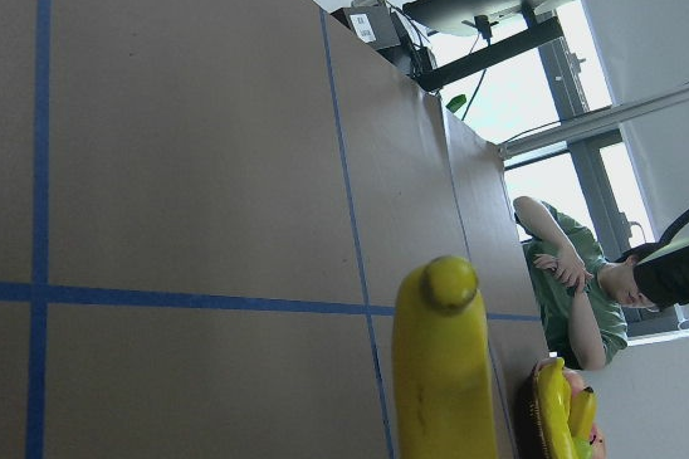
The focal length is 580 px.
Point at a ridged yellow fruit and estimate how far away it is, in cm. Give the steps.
Position in the image: (443, 371)
Edge pixels: (393, 369), (488, 361)
Apparent span = √((488 - 393)² + (369 - 361)²) = 95 px
Actual span ≈ 3.3 cm
Distance = focal length · actual span / apparent span = 580 · 3.3 / 95 = 20.1 cm
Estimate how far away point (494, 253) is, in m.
1.115
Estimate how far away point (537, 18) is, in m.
1.176
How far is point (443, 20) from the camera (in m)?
1.088
